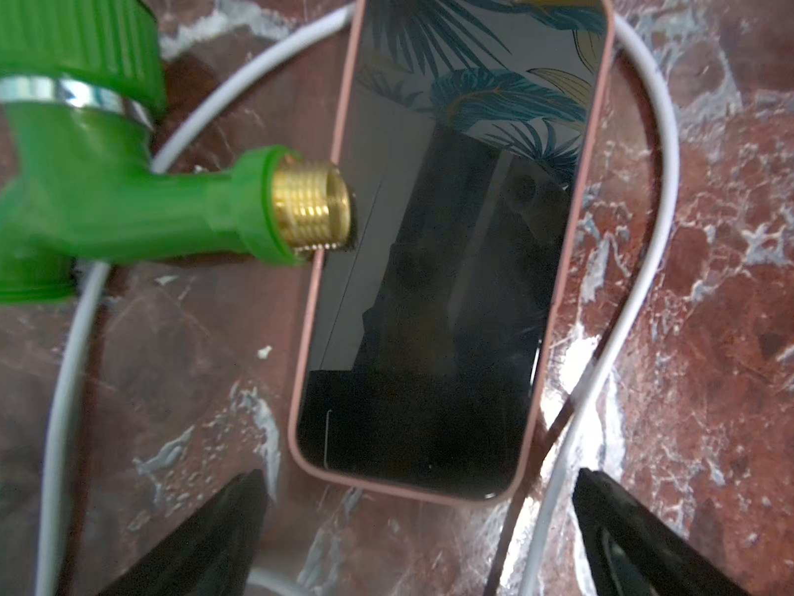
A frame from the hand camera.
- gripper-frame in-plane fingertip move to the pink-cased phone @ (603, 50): 5 centimeters right and 10 centimeters up
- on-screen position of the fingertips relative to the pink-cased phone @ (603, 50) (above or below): below
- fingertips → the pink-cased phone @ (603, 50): 13 centimeters
